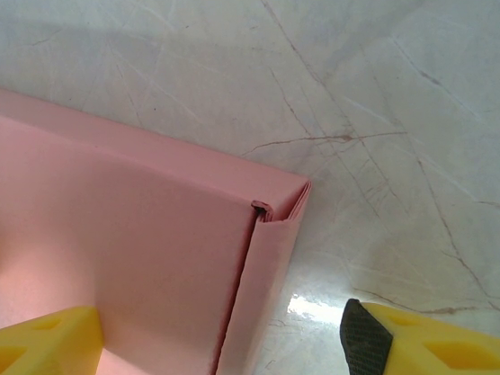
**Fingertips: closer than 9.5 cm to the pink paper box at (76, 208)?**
Yep.

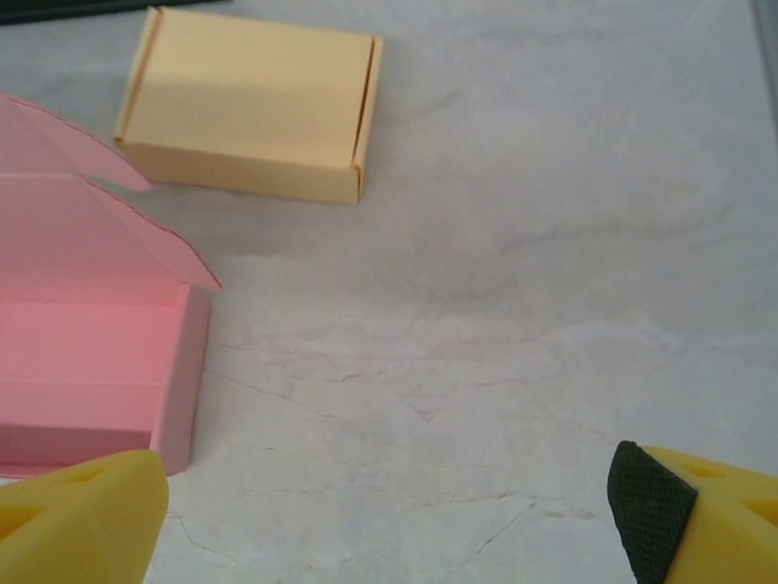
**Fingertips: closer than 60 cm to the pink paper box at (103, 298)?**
Yep.

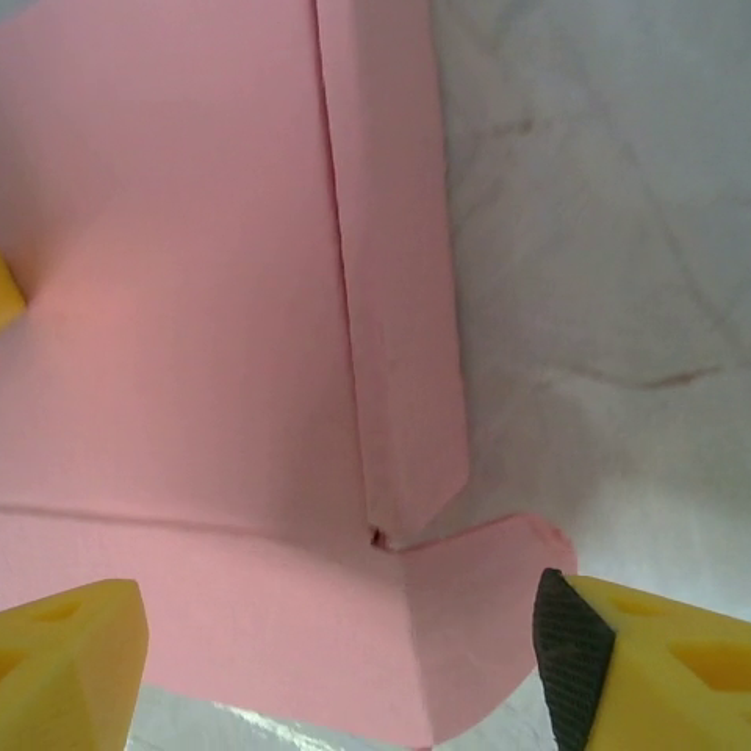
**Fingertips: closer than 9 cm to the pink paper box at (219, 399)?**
Yep.

